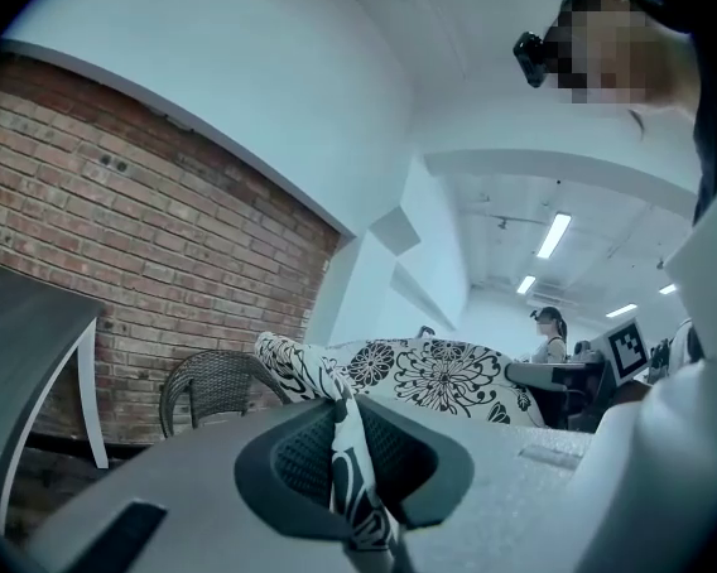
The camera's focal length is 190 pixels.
Measured from the camera, is the fabric at pixel (x=347, y=460) farther than the chair at pixel (x=215, y=388)?
=> no
If I drew a straight line from point (x=426, y=429) to the fabric at pixel (x=347, y=460), how long would it be?
=> Around 45 mm.
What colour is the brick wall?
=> The brick wall is reddish-brown.
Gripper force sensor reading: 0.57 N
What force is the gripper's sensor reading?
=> 0.57 N
What's the distance to point (x=187, y=277) from the camera position?
=> 583 mm or so.
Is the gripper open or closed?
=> It is closed on a piece of the cloth.
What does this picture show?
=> A wide-angle view from a gripper holding part of a black and white patterned cloth in a bright room with a brick wall, with people wearing head-mounted devices nearby.
